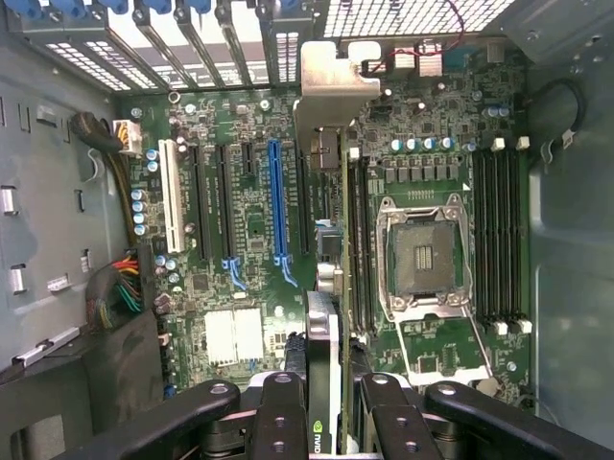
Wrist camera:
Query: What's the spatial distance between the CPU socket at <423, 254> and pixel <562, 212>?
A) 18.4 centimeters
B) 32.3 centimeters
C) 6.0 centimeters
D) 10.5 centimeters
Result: D)
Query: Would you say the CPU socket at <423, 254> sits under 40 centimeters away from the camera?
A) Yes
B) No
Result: A)
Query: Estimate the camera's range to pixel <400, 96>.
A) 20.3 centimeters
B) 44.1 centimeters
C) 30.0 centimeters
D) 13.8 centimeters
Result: C)
